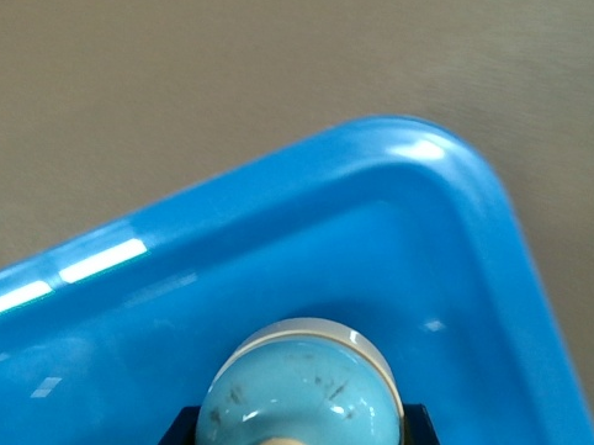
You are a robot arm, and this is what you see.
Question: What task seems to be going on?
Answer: The gripper seems to be picking up a rounded object from a tray or placing it there.

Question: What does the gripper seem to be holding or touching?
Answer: A glossy, pale-blue rounded object

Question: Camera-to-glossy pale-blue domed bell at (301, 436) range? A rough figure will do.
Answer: I'd estimate 11 cm.

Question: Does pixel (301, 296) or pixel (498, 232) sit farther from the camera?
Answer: Pixel (301, 296).

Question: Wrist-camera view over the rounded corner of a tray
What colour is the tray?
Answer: Blue

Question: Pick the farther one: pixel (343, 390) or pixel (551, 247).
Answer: Pixel (551, 247) is deeper.

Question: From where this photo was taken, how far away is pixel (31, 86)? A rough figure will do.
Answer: I'd estimate 18 cm.

